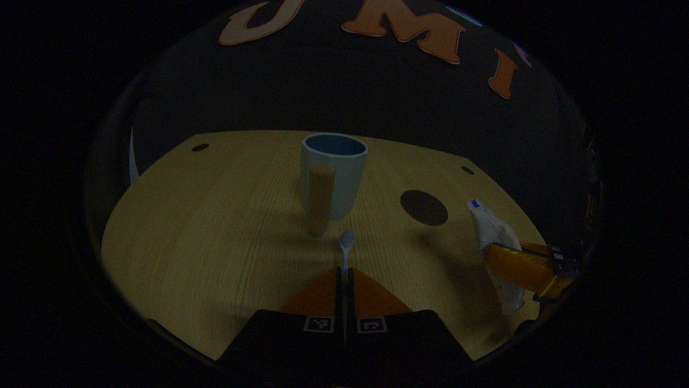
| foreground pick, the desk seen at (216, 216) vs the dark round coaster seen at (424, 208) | desk |
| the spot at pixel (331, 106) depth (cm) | 44.3 |
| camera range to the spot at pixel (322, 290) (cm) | 10.2 |
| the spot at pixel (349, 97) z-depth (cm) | 42.0 |
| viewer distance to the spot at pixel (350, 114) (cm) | 46.7 |
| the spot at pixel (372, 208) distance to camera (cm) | 24.9 |
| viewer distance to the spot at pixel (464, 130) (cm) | 46.0 |
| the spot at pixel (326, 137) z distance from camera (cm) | 21.0 |
